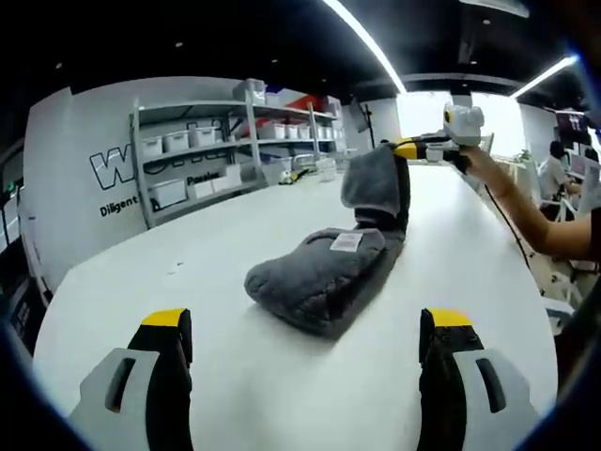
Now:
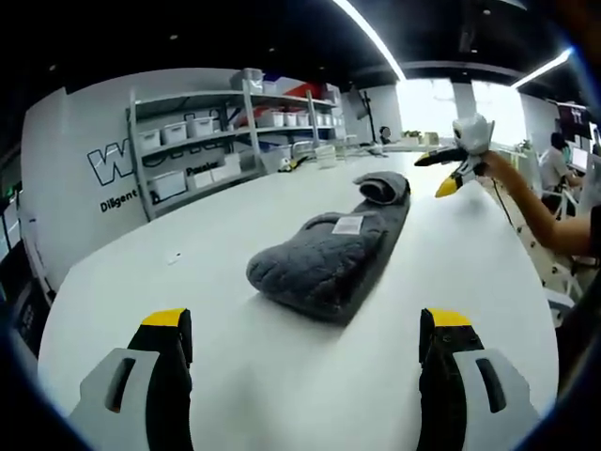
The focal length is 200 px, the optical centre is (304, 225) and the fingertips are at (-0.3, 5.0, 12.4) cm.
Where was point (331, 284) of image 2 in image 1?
[321, 299]
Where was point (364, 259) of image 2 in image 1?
[358, 277]
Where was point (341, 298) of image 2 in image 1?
[330, 313]
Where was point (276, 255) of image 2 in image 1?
[273, 268]
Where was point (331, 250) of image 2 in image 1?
[326, 266]
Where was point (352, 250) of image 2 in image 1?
[347, 267]
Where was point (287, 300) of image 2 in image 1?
[281, 312]
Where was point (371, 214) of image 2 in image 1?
[371, 231]
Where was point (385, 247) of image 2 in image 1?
[384, 265]
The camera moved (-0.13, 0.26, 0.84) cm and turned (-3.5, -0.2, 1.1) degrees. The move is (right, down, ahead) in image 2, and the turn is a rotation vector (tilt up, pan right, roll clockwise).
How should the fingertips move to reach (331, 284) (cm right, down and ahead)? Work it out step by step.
Same point in image 1: (321, 299)
Lens distortion: small
Without the rotation = (321, 299) rotated by (3.5, 0.2, -1.1) degrees = (323, 285)
Shift in x = 323 - 331 = -8 px, too small to triangulate
Depth ≈ 15.1 cm
Right of the camera ≈ 2.2 cm
Down from the camera ≈ 4.6 cm
From the fingertips = (right, down, depth) - fingertips = (2.2, 4.6, 15.1) - (-0.3, 5.0, 12.4) = (2.5, -0.4, 2.7) cm
Between the fingers? no
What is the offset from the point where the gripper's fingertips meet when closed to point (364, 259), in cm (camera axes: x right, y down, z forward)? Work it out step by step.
Same point in image 1: (358, 277)
Lens distortion: small
Without the rotation = (358, 277) rotated by (3.5, 0.2, -1.1) degrees = (359, 263)
Shift in x = 359 - 364 = -5 px, too small to triangulate
Depth ≈ 17.8 cm
Right of the camera ≈ 5.7 cm
Down from the camera ≈ 3.2 cm
From the fingertips = (right, down, depth) - fingertips = (5.7, 3.2, 17.8) - (-0.3, 5.0, 12.4) = (6.0, -1.8, 5.4) cm
Between the fingers? no
